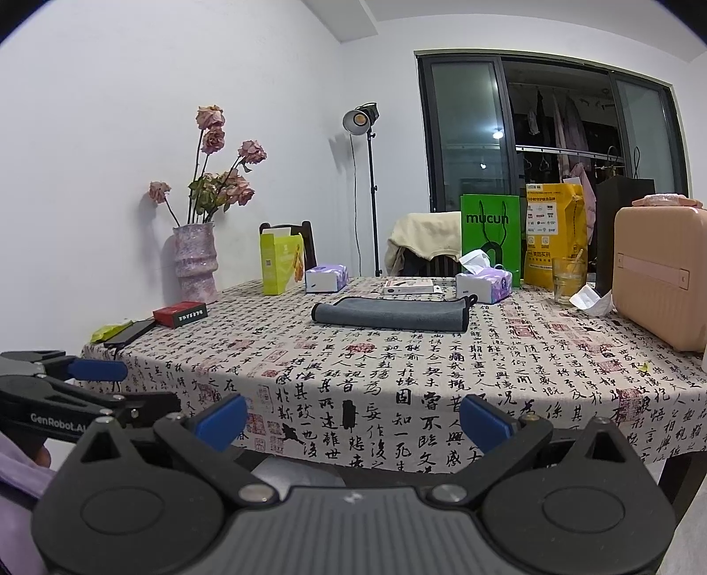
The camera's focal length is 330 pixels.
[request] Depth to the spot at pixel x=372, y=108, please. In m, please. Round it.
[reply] 1.9 meters
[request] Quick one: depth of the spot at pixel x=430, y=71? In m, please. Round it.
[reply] 2.0 meters
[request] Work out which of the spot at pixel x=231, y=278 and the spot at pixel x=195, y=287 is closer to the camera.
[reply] the spot at pixel x=195, y=287
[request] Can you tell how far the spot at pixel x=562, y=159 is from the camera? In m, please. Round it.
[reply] 2.6 meters
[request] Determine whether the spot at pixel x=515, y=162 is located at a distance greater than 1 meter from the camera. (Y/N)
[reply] Y
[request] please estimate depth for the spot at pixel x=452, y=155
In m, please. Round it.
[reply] 2.2 meters
